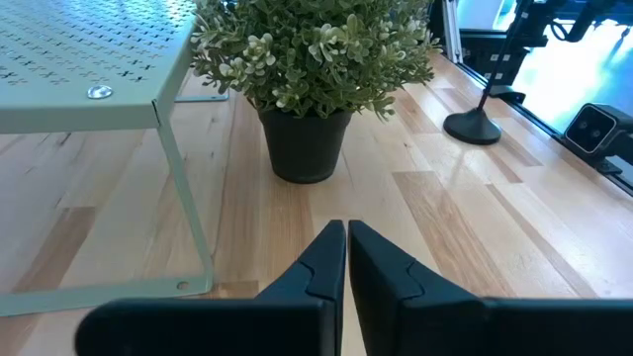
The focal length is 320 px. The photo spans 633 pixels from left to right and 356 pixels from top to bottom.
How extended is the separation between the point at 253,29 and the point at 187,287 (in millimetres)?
181

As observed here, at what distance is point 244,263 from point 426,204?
179 mm

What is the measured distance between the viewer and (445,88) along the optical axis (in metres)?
0.54

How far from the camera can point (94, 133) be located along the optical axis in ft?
1.20

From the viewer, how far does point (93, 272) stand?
0.756 ft

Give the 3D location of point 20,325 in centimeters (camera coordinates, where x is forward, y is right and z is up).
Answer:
(19.9, -18.6, -9.0)

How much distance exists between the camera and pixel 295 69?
192 millimetres

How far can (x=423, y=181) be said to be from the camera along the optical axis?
336 millimetres

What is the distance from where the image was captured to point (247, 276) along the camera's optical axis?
237 mm

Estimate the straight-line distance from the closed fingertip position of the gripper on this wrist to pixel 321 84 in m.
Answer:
0.13

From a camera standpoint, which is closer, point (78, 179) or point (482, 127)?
point (78, 179)

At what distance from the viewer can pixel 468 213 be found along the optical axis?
0.30 metres

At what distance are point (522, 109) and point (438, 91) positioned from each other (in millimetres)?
129

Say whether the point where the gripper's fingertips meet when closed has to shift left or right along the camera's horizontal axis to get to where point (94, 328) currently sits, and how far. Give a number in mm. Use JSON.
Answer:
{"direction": "left", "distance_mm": 35}

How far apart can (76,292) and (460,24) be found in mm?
1000

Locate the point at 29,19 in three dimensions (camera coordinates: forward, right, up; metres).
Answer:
(0.225, -0.205, 0.115)

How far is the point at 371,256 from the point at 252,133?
1.098 ft

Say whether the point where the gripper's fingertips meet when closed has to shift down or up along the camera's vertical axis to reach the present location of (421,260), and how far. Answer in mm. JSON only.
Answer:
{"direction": "down", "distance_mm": 45}

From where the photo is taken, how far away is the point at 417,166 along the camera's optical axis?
355 mm

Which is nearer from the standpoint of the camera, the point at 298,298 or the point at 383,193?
the point at 298,298

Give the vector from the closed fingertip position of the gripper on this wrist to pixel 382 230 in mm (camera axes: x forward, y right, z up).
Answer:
(170, 45, -24)

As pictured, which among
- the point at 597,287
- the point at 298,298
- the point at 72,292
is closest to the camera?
the point at 298,298

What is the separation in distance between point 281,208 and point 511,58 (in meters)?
0.80

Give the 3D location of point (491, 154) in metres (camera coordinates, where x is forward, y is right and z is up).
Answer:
(0.384, 0.208, 0.032)

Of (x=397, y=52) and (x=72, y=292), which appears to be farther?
(x=72, y=292)

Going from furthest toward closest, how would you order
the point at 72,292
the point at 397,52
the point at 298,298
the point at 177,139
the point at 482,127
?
1. the point at 482,127
2. the point at 177,139
3. the point at 72,292
4. the point at 397,52
5. the point at 298,298

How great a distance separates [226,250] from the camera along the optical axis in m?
0.25
